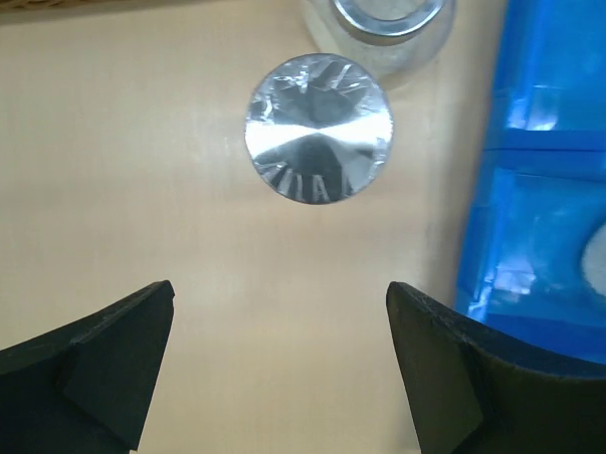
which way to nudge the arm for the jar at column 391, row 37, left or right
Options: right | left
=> right
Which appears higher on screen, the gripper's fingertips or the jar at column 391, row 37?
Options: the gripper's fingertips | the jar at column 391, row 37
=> the jar at column 391, row 37
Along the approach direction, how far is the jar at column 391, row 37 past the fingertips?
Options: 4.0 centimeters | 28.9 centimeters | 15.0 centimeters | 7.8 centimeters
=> 15.0 centimeters
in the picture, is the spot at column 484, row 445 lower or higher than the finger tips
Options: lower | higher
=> lower
